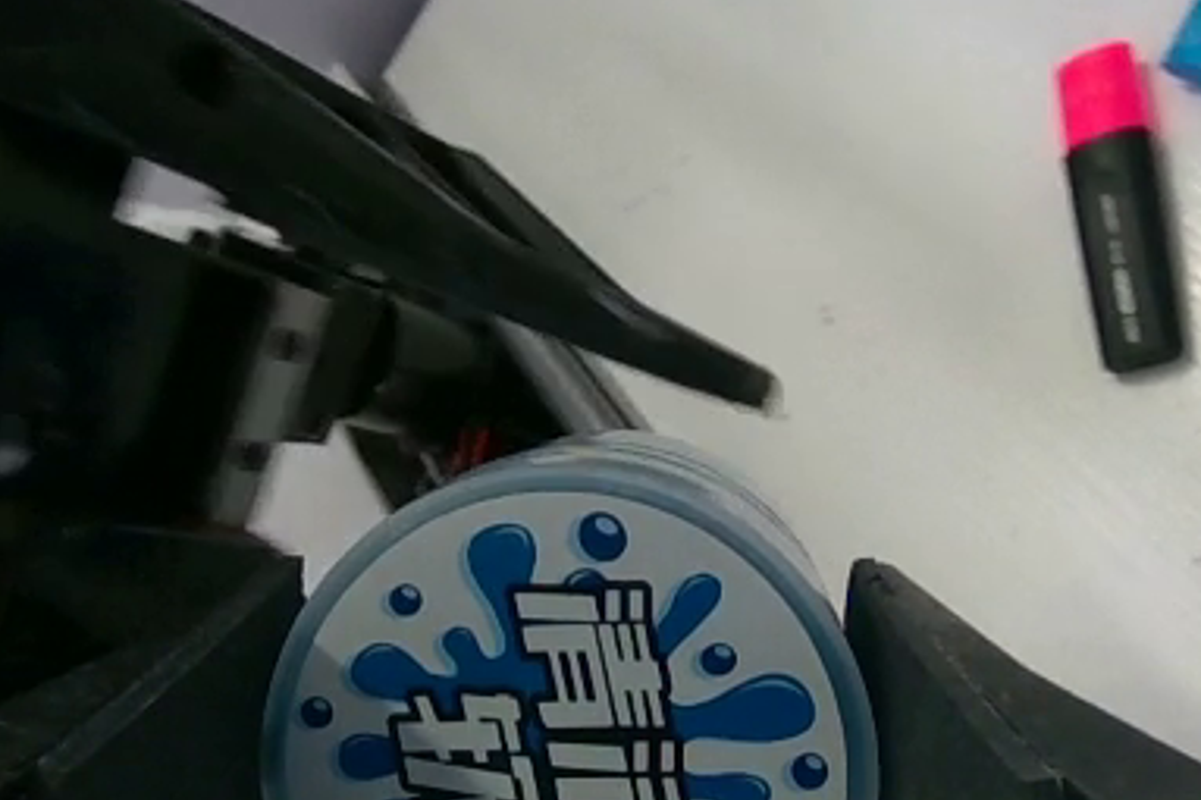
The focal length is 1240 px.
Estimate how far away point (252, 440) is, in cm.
20.4
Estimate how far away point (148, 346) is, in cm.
18.4
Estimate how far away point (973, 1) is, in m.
0.443
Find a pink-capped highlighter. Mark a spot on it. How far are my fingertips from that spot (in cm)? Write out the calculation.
Where the fingertips would meet: pixel (574, 588), depth: about 14.9 cm
Pink-capped highlighter: pixel (1102, 86), depth: about 38.0 cm
Forward = object depth - fingertip depth = 38.0 - 14.9 = 23.1 cm
Right of the fingertips: about 15.4 cm
Down from the fingertips: about -12.6 cm
Distance = sqrt(forward^2 + right^2 + down^2) = sqrt(23.1^2 + 15.4^2 + (-12.6)^2) = 30.5 cm
